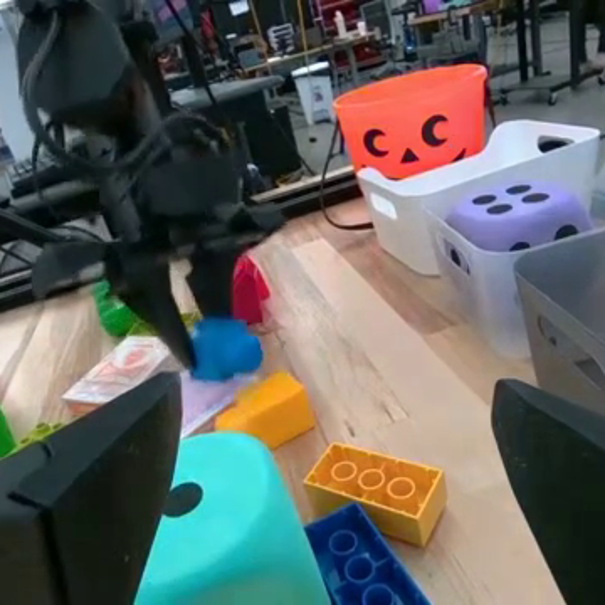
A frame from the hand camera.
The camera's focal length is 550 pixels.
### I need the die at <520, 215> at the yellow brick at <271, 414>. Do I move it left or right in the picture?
Left.

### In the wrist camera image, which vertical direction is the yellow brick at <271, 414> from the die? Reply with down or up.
Down.

